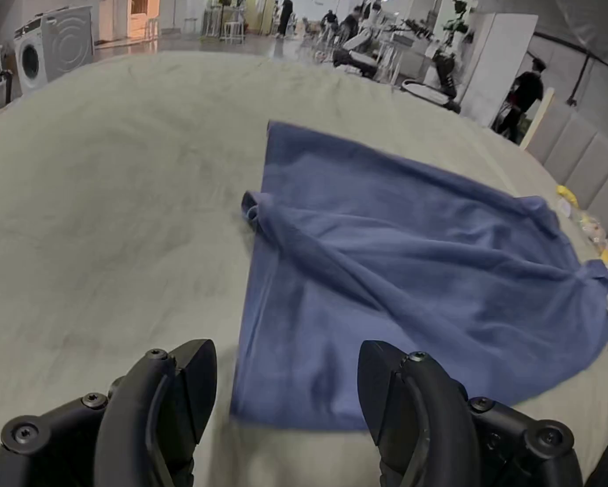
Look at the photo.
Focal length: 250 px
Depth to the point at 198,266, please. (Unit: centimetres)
15.4

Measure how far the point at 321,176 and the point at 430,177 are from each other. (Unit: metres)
0.154

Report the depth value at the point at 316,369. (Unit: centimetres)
12.7

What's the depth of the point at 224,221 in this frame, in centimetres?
18.4

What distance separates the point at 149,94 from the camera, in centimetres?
32.9

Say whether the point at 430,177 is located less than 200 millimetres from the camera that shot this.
No

